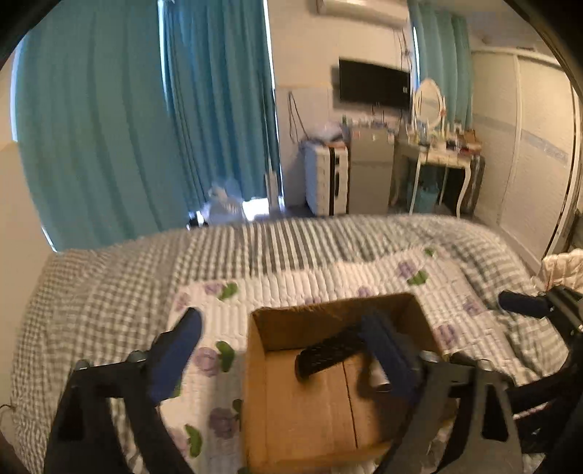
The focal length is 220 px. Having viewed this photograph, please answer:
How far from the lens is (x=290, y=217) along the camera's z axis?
2037 mm

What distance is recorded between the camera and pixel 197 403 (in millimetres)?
239

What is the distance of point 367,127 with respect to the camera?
4.866 ft

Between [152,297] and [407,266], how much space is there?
0.480m

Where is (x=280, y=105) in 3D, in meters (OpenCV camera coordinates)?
(-0.021, -1.249, 1.655)

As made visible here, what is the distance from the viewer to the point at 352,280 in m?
0.392

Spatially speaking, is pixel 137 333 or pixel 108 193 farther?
pixel 108 193

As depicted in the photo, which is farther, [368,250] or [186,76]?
[186,76]

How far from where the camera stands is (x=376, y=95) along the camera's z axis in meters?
1.521

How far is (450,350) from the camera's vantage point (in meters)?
0.244

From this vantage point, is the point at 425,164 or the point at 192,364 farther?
the point at 425,164

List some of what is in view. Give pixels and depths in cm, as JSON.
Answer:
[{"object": "bed", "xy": [109, 291], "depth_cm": 32.3}, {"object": "television", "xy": [373, 84], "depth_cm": 145.7}, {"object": "fridge", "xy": [370, 175], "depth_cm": 165.4}]

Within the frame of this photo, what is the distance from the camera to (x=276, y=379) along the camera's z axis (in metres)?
0.280

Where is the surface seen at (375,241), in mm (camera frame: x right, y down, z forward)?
(204, -18, 468)

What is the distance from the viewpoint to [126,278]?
1.202 ft

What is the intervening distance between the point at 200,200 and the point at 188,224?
0.314m

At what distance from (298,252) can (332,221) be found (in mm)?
142

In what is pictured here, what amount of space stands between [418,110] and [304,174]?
52.34 inches
